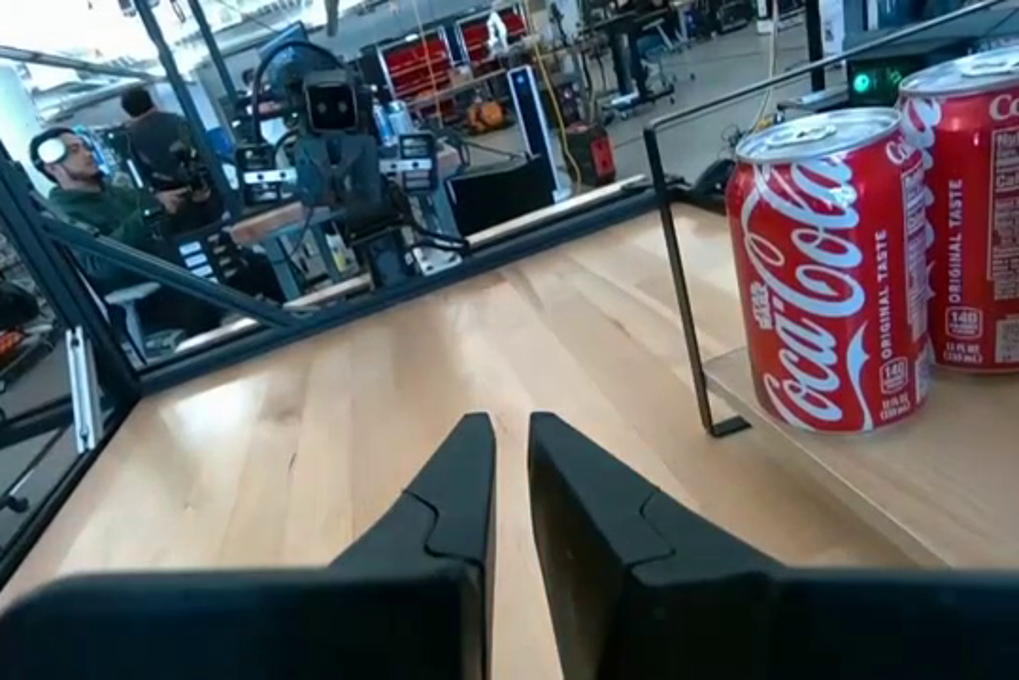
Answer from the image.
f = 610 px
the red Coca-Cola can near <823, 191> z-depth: 8.3 inches
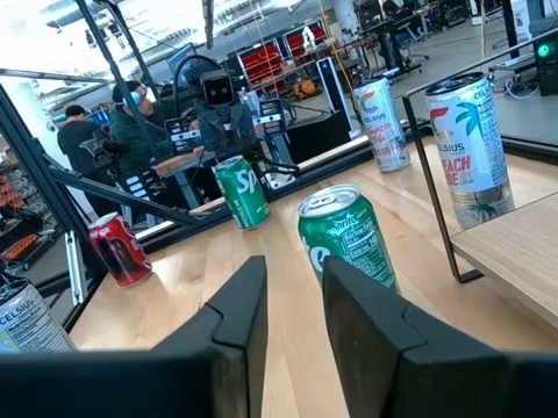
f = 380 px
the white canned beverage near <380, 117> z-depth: 24.2 inches
